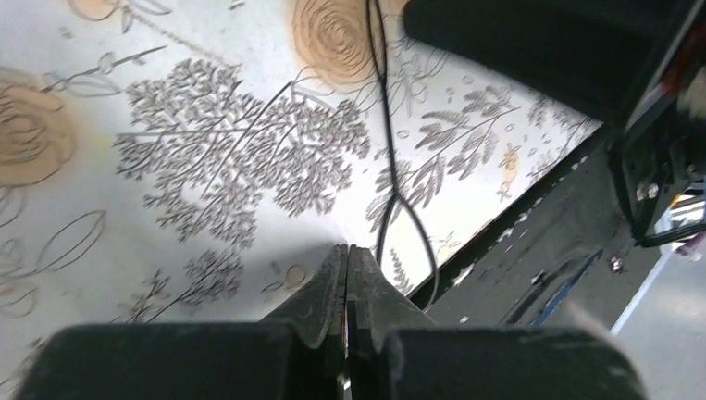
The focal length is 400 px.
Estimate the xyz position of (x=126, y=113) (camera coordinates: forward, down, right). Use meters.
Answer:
(0.114, -0.025, -0.065)

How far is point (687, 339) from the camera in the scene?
0.342 meters

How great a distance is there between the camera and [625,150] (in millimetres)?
251

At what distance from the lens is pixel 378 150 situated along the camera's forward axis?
161mm

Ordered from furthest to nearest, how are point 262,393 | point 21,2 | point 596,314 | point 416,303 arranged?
point 596,314
point 416,303
point 21,2
point 262,393

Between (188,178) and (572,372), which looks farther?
(188,178)

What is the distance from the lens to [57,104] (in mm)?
105

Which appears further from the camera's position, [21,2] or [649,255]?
[649,255]

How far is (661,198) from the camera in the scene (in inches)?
11.00

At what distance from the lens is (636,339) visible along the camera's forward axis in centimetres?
28.7

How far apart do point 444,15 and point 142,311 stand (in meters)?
0.131

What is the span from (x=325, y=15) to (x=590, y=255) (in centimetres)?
21.5

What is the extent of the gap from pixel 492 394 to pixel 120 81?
122mm

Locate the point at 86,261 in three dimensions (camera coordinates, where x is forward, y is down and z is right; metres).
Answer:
(0.110, 0.017, -0.074)

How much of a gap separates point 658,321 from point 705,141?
5.58 inches

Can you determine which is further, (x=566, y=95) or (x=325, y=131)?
(x=325, y=131)

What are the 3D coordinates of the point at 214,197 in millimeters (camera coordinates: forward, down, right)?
(127, -1, -44)

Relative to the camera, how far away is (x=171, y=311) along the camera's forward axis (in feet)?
0.399

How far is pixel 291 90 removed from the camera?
5.50 inches

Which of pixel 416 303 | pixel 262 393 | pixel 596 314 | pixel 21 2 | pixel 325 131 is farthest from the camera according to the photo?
pixel 596 314

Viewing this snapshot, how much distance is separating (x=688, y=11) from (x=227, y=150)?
123 millimetres

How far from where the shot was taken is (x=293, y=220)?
0.142 metres
